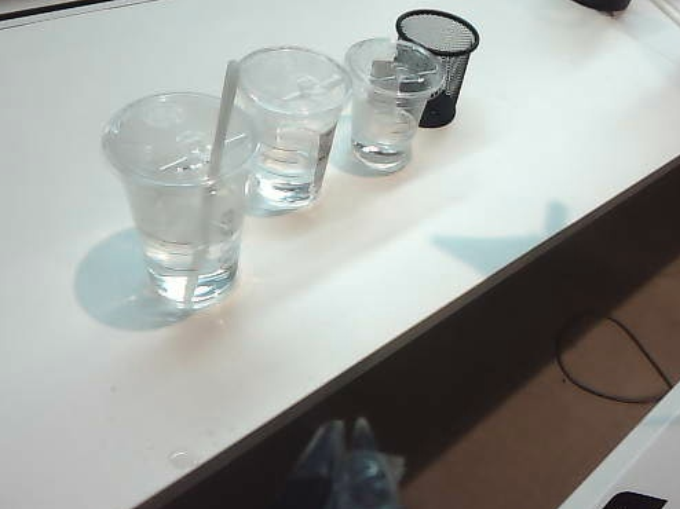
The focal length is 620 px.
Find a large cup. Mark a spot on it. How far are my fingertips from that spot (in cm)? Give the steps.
Where the fingertips would meet: pixel (347, 448), depth: about 9.5 cm
Large cup: pixel (158, 138), depth: about 40.5 cm
Forward = object depth - fingertip depth = 40.5 - 9.5 = 31.0 cm
Right of the fingertips: about -15.2 cm
Down from the fingertips: about -7.7 cm
Total distance = sqrt(forward^2 + right^2 + down^2) = sqrt(31.0^2 + (-15.2)^2 + (-7.7)^2) = 35.4 cm
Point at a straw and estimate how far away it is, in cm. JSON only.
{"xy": [201, 220], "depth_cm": 43.2}
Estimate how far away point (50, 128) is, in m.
0.592
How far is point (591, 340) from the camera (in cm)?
150.1
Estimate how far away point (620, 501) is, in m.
0.460
